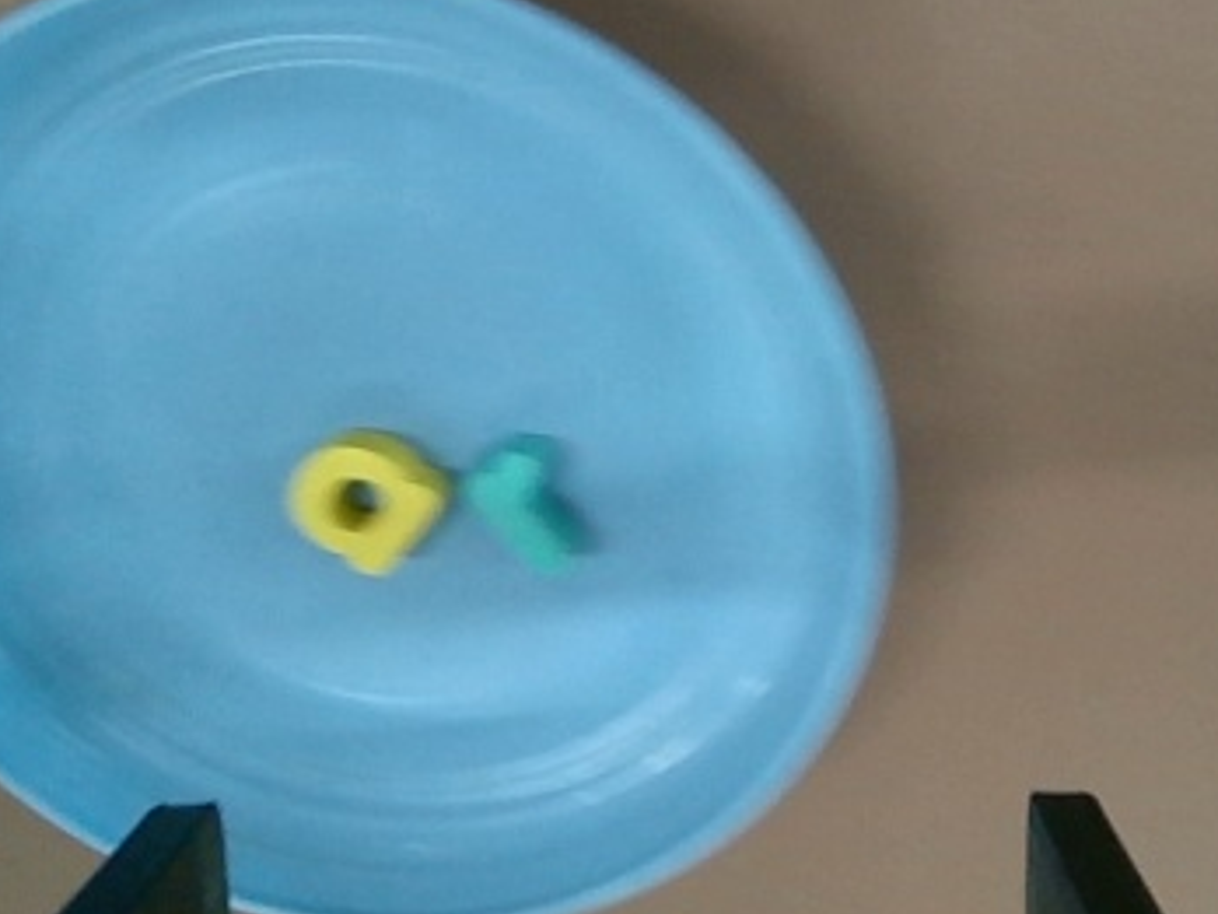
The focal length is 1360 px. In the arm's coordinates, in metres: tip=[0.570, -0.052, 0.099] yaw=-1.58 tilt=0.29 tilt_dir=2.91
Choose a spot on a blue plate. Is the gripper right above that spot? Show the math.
Blue plate: pixel (225, 211)
Where the gripper would land: (701, 452)
Offset right in the picture ≈ -0.085 m
Offset up in the picture ≈ 0.047 m
Picture right, in the arm's axes = (cos(yaw), sin(yaw)) = (cos(-1.58), sin(-1.58)) = (-0.009, -1.000)
Picture up, in the arm's axes = (-sin(yaw), cos(yaw)) = (1.000, -0.009)
Move = offset right × picture right + offset up × picture up = -0.085 × (-0.009, -1.000) + 0.047 × (1.000, -0.009) = (0.048, 0.085) m
New position = tip + move = (0.570, -0.052) + (0.048, 0.085) = (0.618, 0.033) m
Distance to move = √(0.048² + 0.085²) = 0.098 m
Lined up (within 0.02 m)? 0.098 ≥ 0.02, so no
